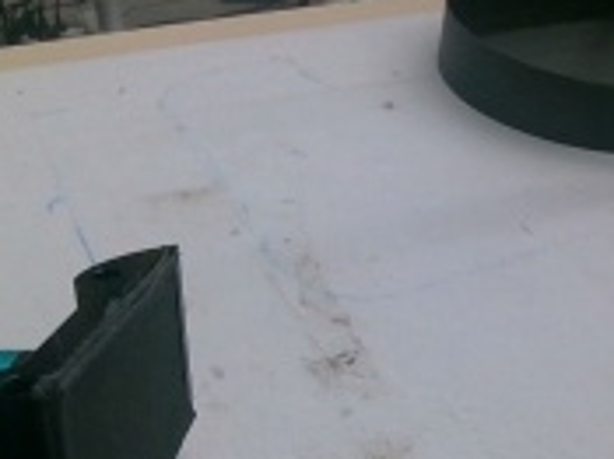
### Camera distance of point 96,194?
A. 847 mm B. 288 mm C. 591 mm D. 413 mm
B

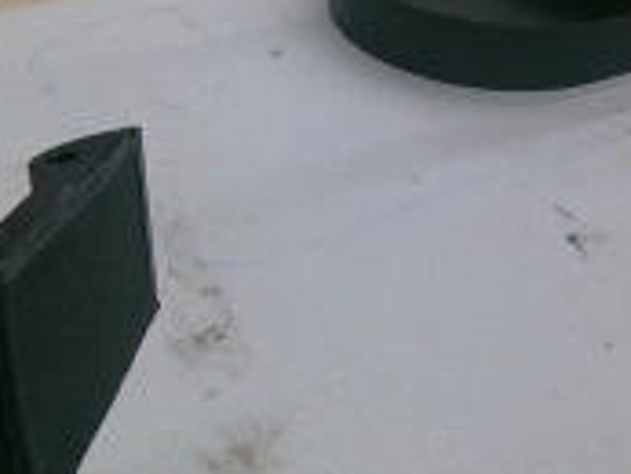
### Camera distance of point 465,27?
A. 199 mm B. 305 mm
B

